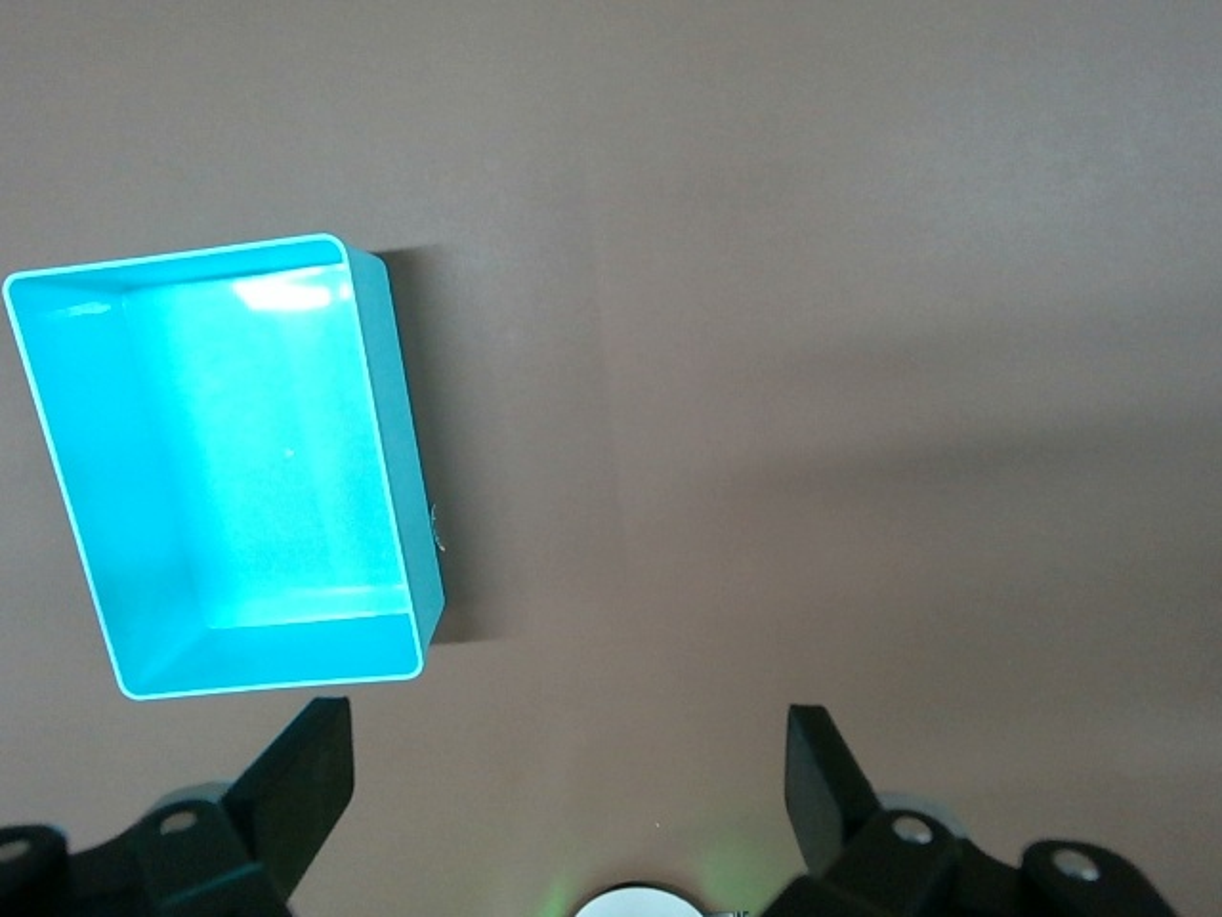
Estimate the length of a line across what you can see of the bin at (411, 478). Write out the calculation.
Physical size ≈ 25.2 cm
Opposite edges: (66, 502), (415, 439)
Apparent size = √((415 − 66)² + (502 − 439)²) = 355 px
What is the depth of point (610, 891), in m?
0.706
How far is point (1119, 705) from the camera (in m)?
0.643
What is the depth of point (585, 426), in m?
0.605
